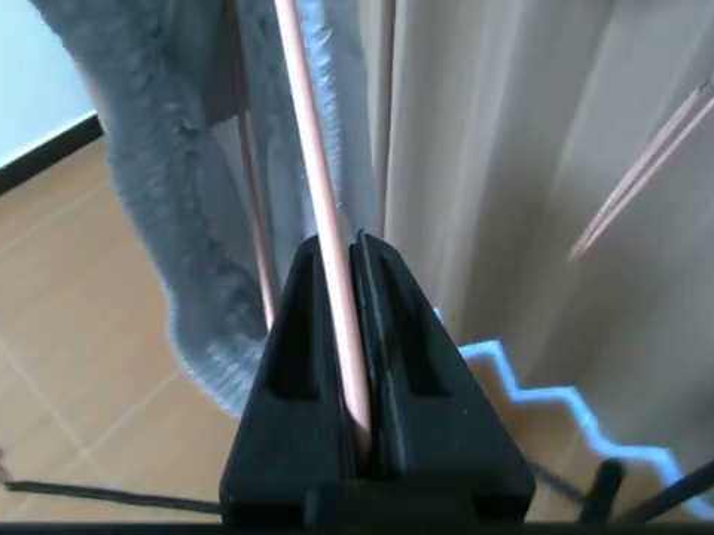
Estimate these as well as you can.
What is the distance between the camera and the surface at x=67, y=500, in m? Close to 1.072 m.
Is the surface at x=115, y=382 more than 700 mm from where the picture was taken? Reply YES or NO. YES.
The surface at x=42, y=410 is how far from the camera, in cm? Approximately 121.6 cm.
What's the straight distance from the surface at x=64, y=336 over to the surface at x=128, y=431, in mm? I get 403 mm.
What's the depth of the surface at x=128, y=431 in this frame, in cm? I'd estimate 117.5 cm.
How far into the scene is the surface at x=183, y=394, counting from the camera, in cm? Its depth is about 123.4 cm.
